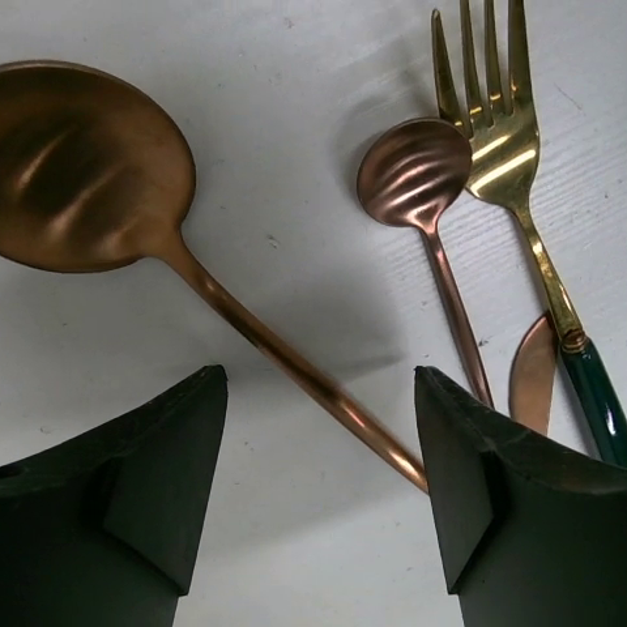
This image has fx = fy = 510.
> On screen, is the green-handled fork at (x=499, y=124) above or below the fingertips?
above
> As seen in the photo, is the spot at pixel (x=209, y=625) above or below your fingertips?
below
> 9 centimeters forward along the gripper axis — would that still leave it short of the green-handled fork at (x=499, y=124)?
no
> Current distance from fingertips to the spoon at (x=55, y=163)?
~84 millimeters
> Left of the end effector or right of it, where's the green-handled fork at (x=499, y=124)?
right
